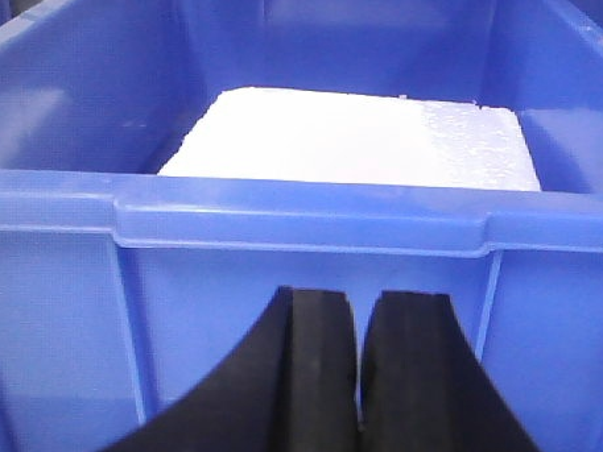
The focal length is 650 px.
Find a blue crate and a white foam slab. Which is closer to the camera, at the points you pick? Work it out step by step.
Blue crate: pixel (333, 223), depth ≈ 20.8 cm
White foam slab: pixel (358, 136), depth ≈ 49.2 cm
Compare the depths: 20.8 < 49.2
Closer: blue crate
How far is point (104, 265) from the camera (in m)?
0.241
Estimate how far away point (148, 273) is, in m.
0.244
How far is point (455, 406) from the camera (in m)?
0.084
